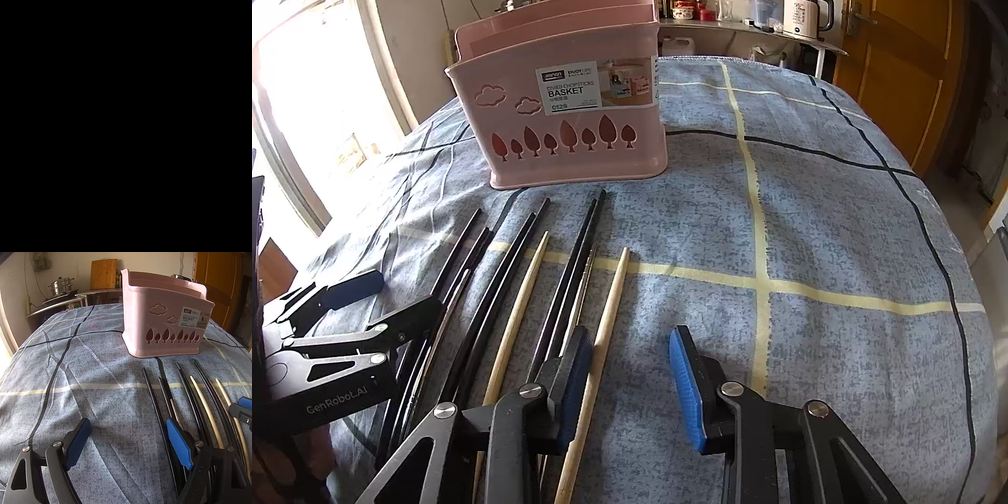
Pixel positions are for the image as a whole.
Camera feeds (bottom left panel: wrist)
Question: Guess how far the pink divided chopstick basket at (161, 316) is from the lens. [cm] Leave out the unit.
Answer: 14.5

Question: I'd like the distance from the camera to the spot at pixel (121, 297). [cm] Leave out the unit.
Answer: 120.3

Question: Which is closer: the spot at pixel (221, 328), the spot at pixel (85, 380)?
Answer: spot at pixel (85, 380)

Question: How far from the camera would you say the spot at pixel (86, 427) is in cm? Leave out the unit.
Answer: 10.0

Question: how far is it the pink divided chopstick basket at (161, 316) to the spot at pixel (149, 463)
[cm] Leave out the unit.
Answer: 17.7

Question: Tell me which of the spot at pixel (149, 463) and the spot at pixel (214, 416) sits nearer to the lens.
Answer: spot at pixel (149, 463)

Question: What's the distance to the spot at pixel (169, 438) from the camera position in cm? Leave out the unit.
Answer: 9.9

